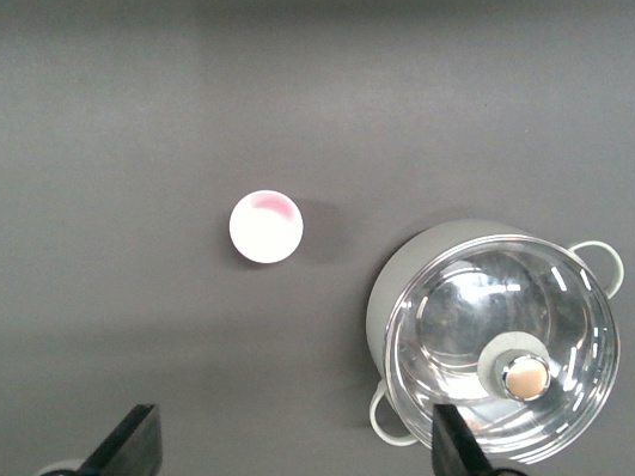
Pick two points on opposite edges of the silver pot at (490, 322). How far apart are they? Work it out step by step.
Real size: about 26.7 cm
Edge pixels: (366, 322), (617, 356)
Apparent size = sqrt((617 - 366)^2 + (356 - 322)^2) = 253 px
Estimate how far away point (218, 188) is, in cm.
56.3
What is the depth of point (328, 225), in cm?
57.6
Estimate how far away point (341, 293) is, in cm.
59.2
